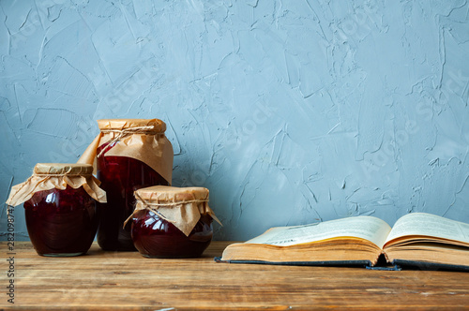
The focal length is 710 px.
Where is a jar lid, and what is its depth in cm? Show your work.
Location: (173, 194)
Edge pixels: (135, 192), (207, 195)
Apparent size = √((207 - 135)² + (195 - 192)²) = 72 px
True size ≈ 8.1 cm
Depth = focal length · true size / apparent size = 710 · 8.1 / 72 = 79.9 cm
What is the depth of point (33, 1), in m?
0.950
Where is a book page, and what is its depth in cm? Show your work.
Location: (328, 231)
Edge pixels: (248, 241), (390, 228)
Apparent size = √((390 - 248)² + (241 - 228)²) = 143 px
True size ≈ 16.6 cm
Depth = focal length · true size / apparent size = 710 · 16.6 / 143 = 82.4 cm
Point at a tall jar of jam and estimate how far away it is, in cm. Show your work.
Location: (127, 171)
Edge pixels: (108, 249), (140, 119)
Apparent size = √((140 - 108)² + (249 - 119)²) = 134 px
True size ≈ 16.2 cm
Depth = focal length · true size / apparent size = 710 · 16.2 / 134 = 85.8 cm
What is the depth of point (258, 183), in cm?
96.4
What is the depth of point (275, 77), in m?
0.960
